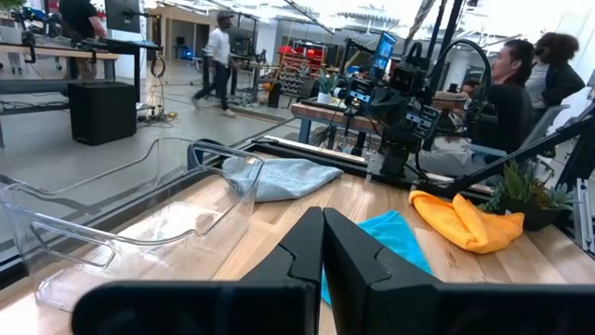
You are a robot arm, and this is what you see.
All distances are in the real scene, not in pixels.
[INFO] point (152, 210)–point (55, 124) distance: 382cm
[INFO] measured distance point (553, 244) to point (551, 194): 9cm
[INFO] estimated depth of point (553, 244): 57cm
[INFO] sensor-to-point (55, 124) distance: 329cm
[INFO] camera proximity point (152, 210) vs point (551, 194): point (152, 210)
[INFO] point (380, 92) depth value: 61cm
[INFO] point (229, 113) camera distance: 452cm
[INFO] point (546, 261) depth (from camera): 50cm
